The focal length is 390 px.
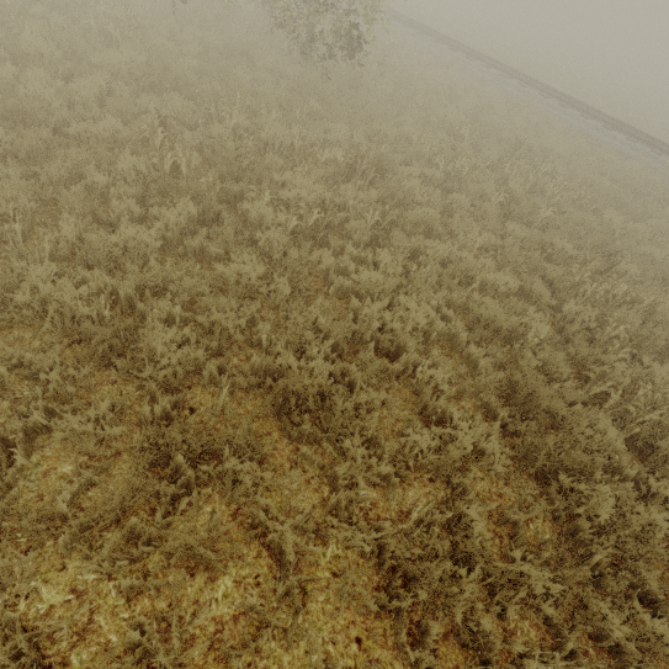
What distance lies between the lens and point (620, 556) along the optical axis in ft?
13.3

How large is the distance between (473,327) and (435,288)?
0.86 meters

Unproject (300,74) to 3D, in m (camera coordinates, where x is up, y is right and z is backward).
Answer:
(7.32, -0.98, -10.88)

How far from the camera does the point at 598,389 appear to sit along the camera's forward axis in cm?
539

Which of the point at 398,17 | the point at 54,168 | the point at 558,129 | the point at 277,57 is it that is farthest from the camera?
the point at 398,17

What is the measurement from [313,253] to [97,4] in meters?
10.2

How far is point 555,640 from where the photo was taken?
10.7 feet

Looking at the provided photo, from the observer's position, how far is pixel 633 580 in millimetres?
3907

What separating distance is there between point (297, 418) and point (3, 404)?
8.83ft

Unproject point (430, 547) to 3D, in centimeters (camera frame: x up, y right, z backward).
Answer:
(-185, 83, -349)

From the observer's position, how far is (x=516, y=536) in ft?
13.2

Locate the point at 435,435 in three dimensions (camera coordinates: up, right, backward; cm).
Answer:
(-111, 112, -444)

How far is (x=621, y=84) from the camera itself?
3478cm

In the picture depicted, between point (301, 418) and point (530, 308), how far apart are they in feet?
13.6

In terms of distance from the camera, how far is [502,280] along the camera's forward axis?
6.70 meters

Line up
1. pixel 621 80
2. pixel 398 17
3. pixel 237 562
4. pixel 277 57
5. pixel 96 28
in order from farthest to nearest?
pixel 621 80, pixel 398 17, pixel 277 57, pixel 96 28, pixel 237 562

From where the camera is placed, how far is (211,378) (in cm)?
421

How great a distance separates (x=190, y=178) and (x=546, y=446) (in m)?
5.91

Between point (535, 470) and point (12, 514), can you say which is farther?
point (535, 470)

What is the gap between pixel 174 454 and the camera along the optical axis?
3.44m

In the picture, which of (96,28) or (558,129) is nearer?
(96,28)

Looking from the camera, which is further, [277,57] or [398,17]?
[398,17]

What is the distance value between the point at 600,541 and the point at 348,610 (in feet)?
8.75
